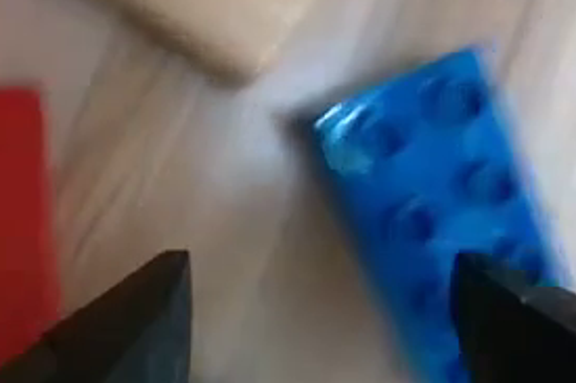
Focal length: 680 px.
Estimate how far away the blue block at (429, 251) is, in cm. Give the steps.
Real size ≈ 3.3 cm
Endpoints: (370, 277), (536, 206)
Size in the image = √((536 - 370)² + (277 - 206)²) = 181 px
Depth = focal length × real size / size in the image = 680 × 3.3 / 181 = 12.4 cm
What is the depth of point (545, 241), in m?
0.126
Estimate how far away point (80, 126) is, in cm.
12.4
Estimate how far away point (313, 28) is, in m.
0.132
